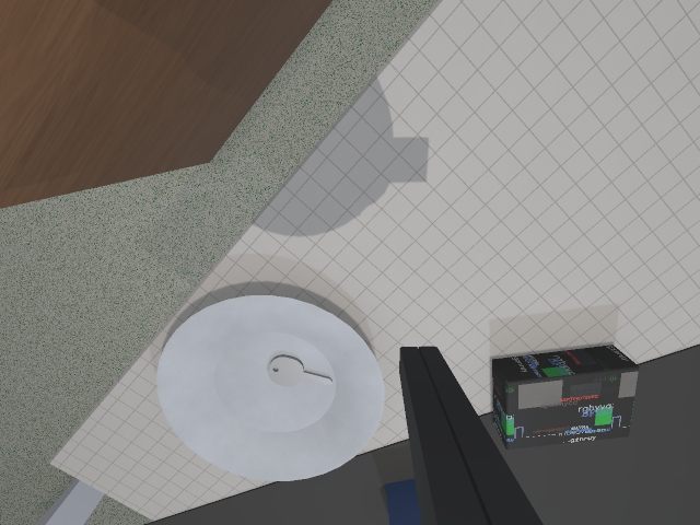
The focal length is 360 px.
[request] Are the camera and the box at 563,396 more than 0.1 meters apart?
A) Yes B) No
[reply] A)
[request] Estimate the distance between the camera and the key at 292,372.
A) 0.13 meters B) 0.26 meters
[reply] B)
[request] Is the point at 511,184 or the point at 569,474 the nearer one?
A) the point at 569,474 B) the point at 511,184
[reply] B)
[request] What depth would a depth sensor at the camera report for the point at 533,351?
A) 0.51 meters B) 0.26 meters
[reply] B)
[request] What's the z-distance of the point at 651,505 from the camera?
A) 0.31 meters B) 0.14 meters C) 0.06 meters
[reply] A)
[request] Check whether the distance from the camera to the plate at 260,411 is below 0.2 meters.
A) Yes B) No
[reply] B)
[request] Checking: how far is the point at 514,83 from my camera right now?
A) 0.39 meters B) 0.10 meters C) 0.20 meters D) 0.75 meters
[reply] C)
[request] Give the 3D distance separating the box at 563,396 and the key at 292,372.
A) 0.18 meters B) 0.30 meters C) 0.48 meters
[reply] A)
